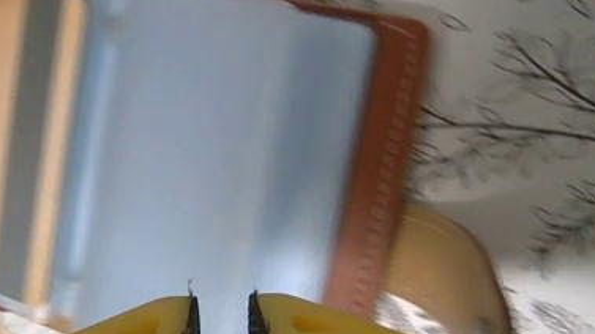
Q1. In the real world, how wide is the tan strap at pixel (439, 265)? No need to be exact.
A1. 19 millimetres

